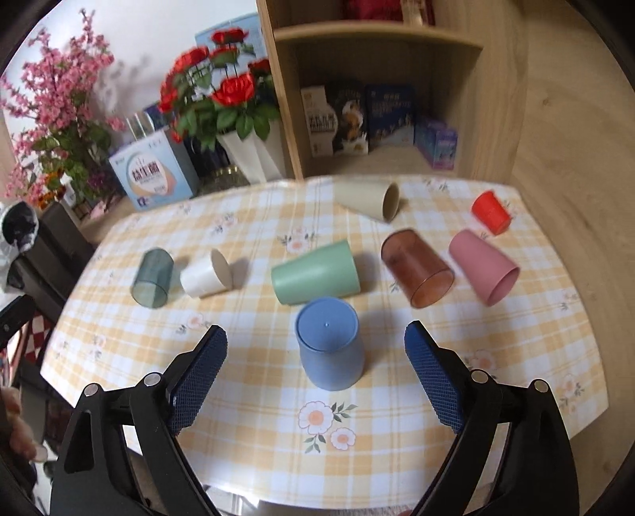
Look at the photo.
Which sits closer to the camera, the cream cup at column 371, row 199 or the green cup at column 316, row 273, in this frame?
green cup
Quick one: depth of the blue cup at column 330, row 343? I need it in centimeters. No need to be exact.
18
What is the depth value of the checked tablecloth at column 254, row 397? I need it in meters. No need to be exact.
0.25
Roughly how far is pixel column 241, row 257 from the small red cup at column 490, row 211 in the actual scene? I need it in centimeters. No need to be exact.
45
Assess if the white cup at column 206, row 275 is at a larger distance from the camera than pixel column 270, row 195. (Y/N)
N
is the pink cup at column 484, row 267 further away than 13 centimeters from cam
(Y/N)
Y
